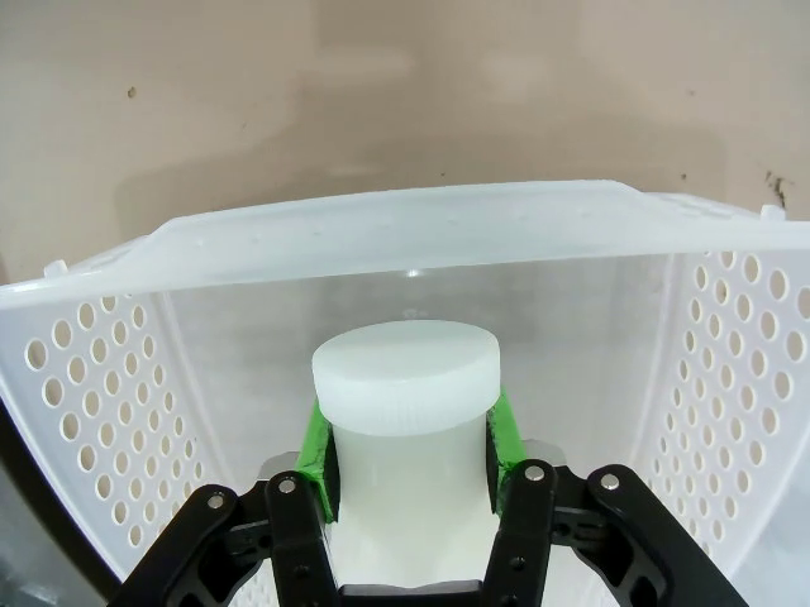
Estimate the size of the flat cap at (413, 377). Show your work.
True span ≈ 5.2 cm
Endpoints: (315, 386), (500, 370)
Apparent span = √((500 - 315)² + (386 - 370)²) = 186 px
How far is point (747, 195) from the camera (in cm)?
13.2
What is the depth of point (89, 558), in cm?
20.9
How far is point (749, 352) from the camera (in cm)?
10.9
